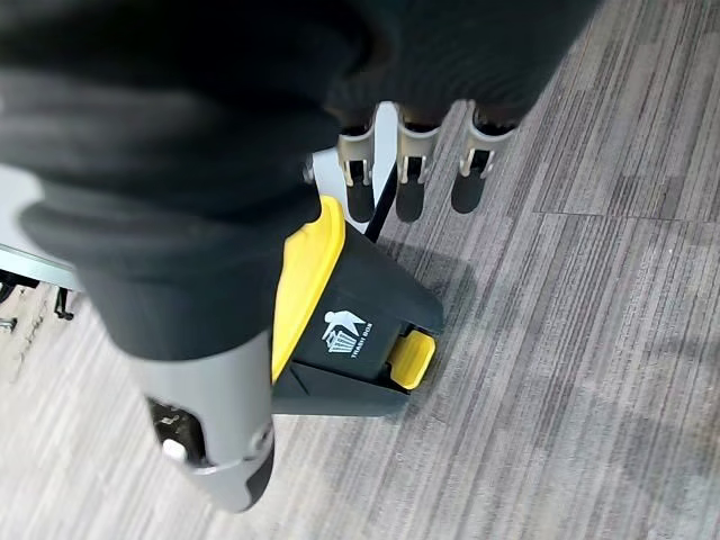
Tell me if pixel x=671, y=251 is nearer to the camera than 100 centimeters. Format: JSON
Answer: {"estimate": true}
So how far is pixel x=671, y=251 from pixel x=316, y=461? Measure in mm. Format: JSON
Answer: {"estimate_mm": 779}
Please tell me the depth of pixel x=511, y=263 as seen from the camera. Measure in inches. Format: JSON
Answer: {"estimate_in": 27.8}
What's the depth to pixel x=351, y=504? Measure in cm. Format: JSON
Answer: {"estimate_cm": 72.8}
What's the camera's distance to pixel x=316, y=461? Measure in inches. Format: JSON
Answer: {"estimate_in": 31.9}
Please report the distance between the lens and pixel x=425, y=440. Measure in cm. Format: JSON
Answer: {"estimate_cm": 68.4}
